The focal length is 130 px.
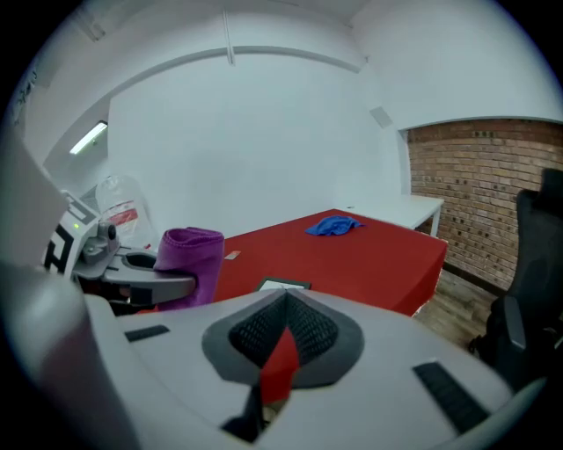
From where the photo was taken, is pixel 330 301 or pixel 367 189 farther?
pixel 367 189

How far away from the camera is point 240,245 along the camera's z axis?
2.355 ft

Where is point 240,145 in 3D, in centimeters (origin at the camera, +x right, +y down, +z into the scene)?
(-27.5, -50.0, 76.1)

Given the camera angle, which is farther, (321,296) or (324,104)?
(324,104)

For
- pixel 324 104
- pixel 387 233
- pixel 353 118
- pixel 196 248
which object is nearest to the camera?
pixel 196 248

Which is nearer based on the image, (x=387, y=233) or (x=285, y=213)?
(x=387, y=233)

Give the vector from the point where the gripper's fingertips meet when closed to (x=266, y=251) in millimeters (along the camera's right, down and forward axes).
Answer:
(-69, 81, 498)

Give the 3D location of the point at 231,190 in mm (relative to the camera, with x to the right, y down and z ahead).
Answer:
(-331, -211, 808)

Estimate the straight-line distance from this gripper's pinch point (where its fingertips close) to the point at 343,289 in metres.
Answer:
0.30

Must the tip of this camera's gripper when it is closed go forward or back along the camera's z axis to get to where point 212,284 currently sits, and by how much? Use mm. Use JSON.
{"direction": "forward", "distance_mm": 61}

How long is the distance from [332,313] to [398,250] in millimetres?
522

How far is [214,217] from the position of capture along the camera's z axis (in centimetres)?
81.1

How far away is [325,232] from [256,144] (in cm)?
69.7

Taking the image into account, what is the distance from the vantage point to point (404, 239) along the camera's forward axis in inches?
17.53

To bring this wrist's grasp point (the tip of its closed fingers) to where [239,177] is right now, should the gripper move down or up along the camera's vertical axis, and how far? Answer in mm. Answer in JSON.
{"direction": "up", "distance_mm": 344}

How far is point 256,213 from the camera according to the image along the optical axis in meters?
0.89

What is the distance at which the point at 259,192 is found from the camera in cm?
86.3

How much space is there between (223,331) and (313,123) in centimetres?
117.6

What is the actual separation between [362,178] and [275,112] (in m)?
0.93

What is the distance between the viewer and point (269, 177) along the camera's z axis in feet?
2.83

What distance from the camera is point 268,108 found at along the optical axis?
748 mm

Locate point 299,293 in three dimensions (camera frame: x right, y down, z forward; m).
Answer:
(0.013, 0.055, 0.097)

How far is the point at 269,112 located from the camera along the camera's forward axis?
29.84 inches

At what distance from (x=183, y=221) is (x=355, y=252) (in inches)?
38.70

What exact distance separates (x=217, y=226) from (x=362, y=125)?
60.67 inches

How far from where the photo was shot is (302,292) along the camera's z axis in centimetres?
9.7

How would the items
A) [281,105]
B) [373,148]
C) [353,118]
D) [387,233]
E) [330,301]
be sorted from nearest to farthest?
[330,301], [387,233], [281,105], [353,118], [373,148]
